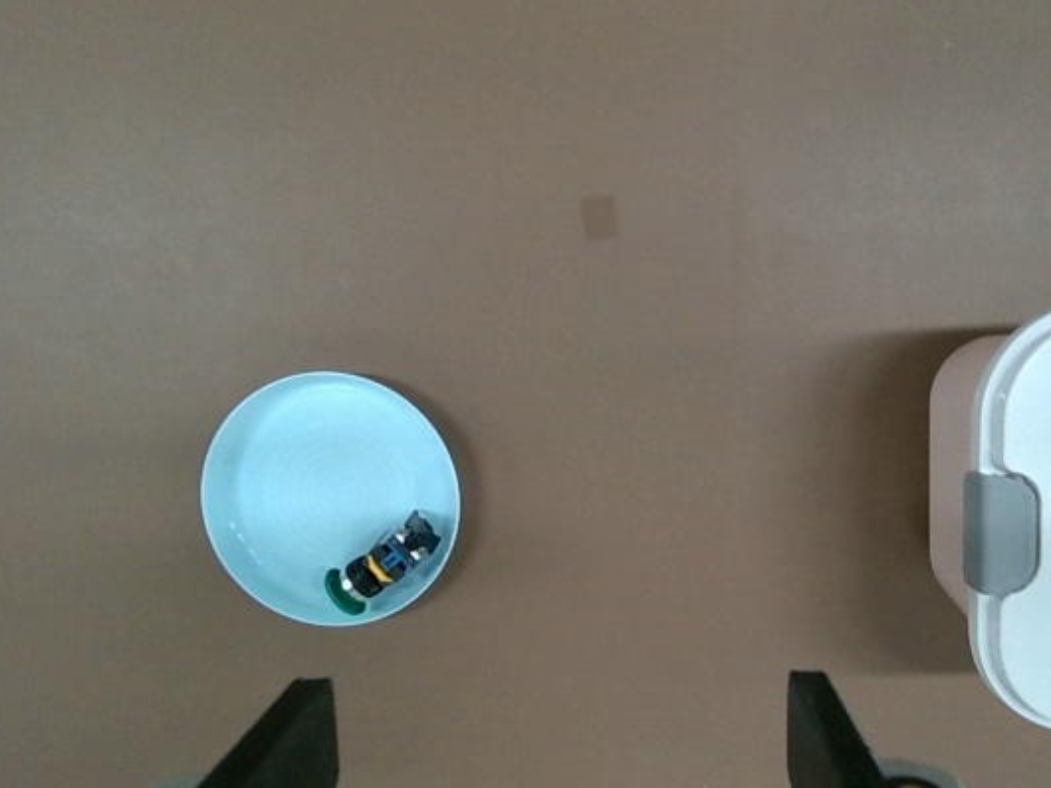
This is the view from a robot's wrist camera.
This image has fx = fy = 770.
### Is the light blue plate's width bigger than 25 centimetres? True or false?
False.

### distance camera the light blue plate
The light blue plate appears at a camera distance of 55.8 centimetres.

